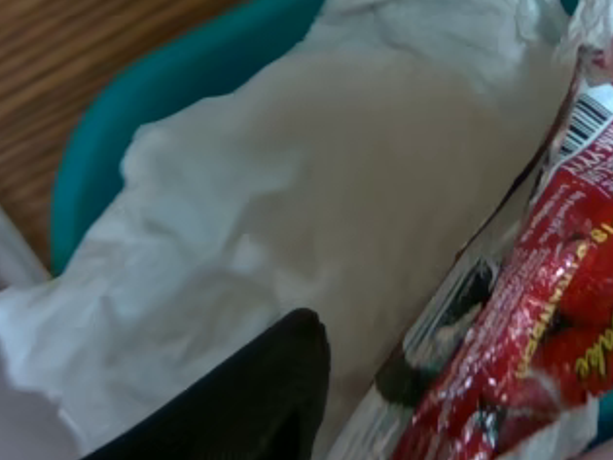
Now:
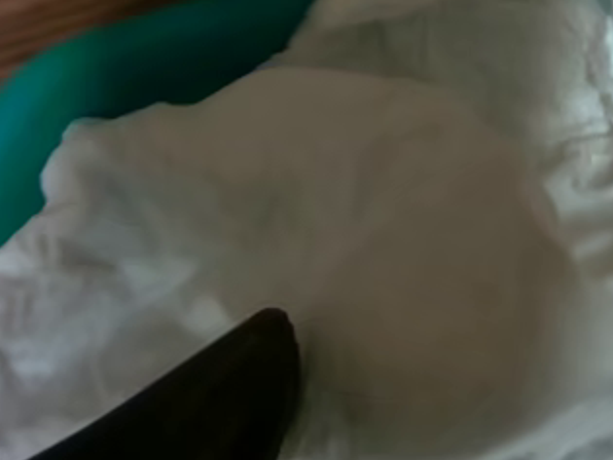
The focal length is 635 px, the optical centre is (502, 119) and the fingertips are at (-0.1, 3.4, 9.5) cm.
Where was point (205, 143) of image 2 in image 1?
[242, 120]
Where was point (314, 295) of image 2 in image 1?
[324, 219]
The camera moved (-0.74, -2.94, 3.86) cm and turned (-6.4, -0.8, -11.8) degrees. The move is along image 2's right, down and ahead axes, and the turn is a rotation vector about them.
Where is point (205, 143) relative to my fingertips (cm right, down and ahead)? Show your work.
Same point in image 1: (242, 120)
Lens distortion: small
Corrected for the turn = (242, 120) rotated by (6.4, 0.8, 11.8) degrees = (262, -3)
Parallax in y = -3 − 143 = -146 px
Pixels from centre = -3 − 119 = -122 px
Depth = (focal length × move down − pixels from centre × move ahead) ÷ parallax = (635 × (-2.94) − (-122) × 3.86) ÷ (-146) = (-1866.9 − (-470.92)) ÷ (-146) = -1395.98 ÷ (-146) = 9.6 cm
Right of the camera = (x − centre x) × depth ÷ focal length = (205 − 502) × 9.6 ÷ 635 = -4.5 cm
Down from the camera = (y − centre y) × depth ÷ focal length = (143 − 119) × 9.6 ÷ 635 = 0.4 cm
Offset = (right, down, depth) − fingertips = (-4.5, 0.4, 9.6) − (-0.1, 3.4, 9.5) = (-4.4, -3.0, 0.1) cm
Between the fingers? no
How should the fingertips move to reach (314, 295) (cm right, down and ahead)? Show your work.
Same point in image 1: (324, 219)
Lens distortion: small
Corrected for the turn = (324, 219) rotated by (6.4, 0.8, 11.8) degrees = (326, 111)
Parallax in y = 111 − 295 = -184 px
Pixels from centre = 111 − 119 = -8 px
Depth = (focal length × move down − pixels from centre × move ahead) ÷ parallax = (635 × (-2.94) − (-8) × 3.86) ÷ (-184) = (-1866.9 − (-30.88)) ÷ (-184) = -1836.02 ÷ (-184) = 10.0 cm
Right of the camera = (x − centre x) × depth ÷ focal length = (314 − 502) × 10.0 ÷ 635 = -3.0 cm
Down from the camera = (y − centre y) × depth ÷ focal length = (295 − 119) × 10.0 ÷ 635 = 2.8 cm
Offset = (right, down, depth) − fingertips = (-3.0, 2.8, 10.0) − (-0.1, 3.4, 9.5) = (-2.9, -0.6, 0.5) cm
Between the fingers? maybe
